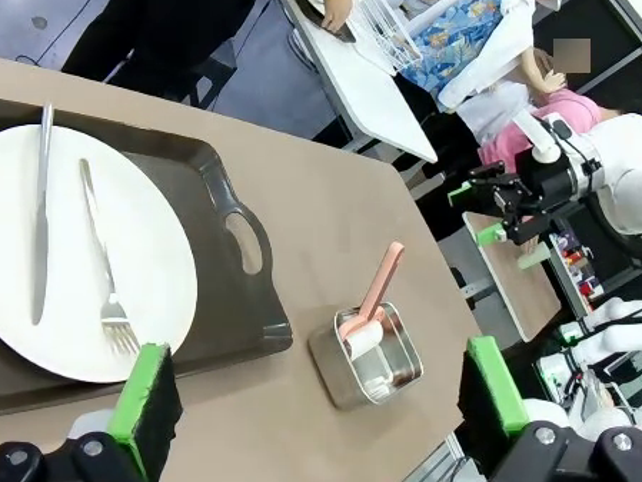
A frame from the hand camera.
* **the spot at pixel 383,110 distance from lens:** 154 centimeters.
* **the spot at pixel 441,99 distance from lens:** 205 centimeters.
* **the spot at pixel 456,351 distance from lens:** 100 centimeters.
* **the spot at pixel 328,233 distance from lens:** 84 centimeters.
